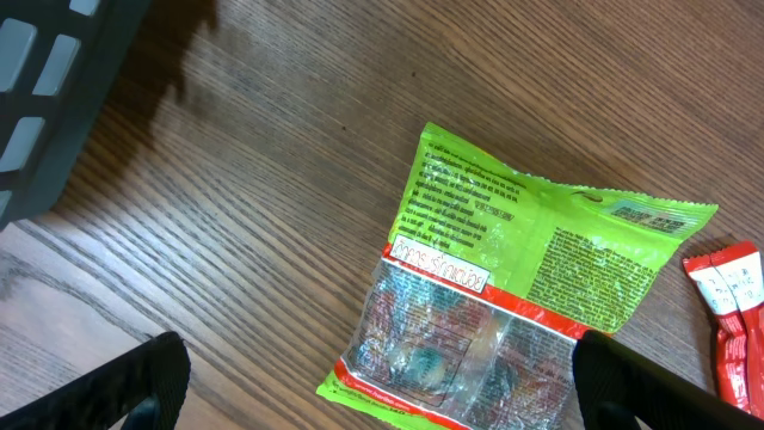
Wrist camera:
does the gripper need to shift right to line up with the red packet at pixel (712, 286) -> yes
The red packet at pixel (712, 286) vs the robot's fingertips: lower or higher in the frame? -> higher
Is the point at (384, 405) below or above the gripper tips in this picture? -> below
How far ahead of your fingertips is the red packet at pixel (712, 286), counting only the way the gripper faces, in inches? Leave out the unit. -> 3.9
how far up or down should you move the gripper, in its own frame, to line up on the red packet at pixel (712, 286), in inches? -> down by 2.1
